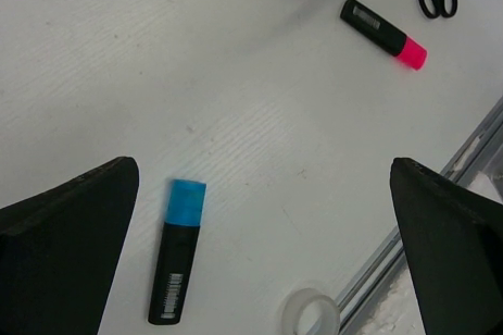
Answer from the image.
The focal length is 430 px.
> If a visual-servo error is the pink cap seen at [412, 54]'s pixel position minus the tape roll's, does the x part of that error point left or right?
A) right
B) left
A)
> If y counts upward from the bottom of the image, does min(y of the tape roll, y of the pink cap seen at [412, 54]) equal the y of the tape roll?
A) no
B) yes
B)
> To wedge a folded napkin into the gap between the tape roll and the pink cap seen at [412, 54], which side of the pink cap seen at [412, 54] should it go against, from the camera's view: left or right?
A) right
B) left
B)
